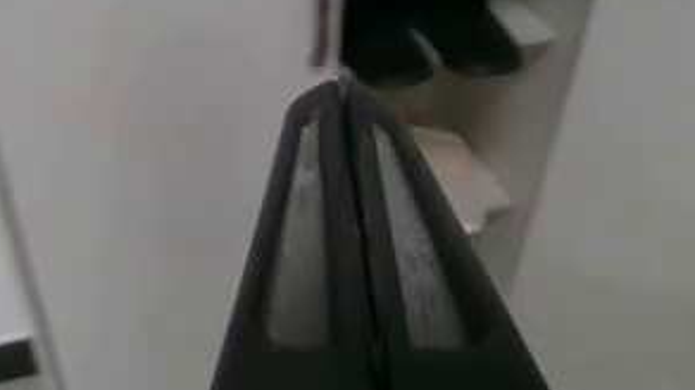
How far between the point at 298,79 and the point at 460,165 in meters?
0.350

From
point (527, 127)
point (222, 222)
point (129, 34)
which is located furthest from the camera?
point (527, 127)

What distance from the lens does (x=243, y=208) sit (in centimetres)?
57.2

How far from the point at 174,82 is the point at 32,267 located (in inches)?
6.68

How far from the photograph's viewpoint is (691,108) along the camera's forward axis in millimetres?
605

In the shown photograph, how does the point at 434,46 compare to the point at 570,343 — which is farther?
the point at 570,343

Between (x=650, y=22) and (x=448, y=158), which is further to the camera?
(x=448, y=158)

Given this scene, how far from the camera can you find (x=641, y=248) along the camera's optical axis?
2.313 feet

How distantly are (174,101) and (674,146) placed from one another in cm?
39.0

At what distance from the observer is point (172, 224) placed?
555 millimetres

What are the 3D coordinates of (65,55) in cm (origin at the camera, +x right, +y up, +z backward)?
(-16.4, 8.1, -43.7)

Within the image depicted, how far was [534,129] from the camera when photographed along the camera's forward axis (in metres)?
0.736

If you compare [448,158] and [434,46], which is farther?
[448,158]

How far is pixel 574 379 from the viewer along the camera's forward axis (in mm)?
842

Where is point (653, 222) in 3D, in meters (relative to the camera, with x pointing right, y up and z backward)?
(0.254, -0.022, -0.681)

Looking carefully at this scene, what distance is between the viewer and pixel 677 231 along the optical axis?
26.64 inches

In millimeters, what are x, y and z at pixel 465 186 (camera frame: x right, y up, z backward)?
(118, 10, -813)

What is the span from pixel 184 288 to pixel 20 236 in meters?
0.143

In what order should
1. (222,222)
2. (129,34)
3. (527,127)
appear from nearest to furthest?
(129,34)
(222,222)
(527,127)

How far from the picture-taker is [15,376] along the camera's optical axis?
38.15 inches

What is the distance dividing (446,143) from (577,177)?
6.57 inches

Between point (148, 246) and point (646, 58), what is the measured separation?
0.395m

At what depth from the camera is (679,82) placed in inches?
23.56
